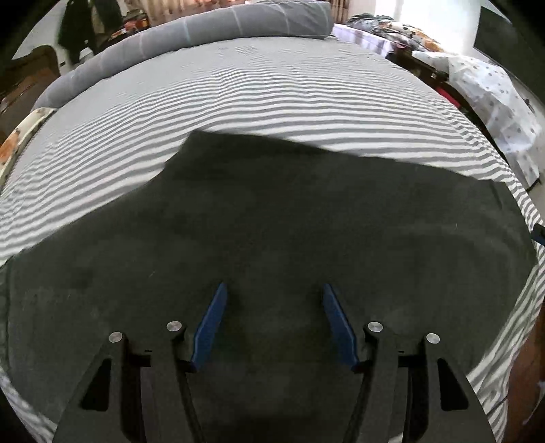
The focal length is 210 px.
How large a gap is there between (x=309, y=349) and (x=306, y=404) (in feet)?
0.11

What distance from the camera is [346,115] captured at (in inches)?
8.40

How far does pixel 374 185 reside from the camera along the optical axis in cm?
15.3

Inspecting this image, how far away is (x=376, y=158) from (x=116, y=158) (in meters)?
0.27

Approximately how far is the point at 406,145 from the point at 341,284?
18.9 centimetres

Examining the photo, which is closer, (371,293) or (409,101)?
(371,293)

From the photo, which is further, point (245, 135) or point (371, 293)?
point (245, 135)

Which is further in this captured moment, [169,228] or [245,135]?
[245,135]

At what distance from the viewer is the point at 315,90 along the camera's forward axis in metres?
0.25

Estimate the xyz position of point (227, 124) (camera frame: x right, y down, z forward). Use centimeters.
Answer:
(-4.8, -10.9, 19.3)

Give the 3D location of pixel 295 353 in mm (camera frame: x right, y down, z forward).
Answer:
(12, 66, 98)

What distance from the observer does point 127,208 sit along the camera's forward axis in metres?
0.14

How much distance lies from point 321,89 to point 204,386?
1.152 ft

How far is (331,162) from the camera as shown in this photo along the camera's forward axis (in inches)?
6.33

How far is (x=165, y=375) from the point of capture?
0.153 feet

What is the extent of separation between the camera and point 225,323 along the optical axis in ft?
0.34

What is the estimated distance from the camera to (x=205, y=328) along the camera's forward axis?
3.02 inches

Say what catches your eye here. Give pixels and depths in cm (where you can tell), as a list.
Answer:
- striped bedsheet [272, 91]: 23.9 cm
- flat dark grey pants [272, 222]: 13.5 cm
- rolled grey quilt [211, 30]
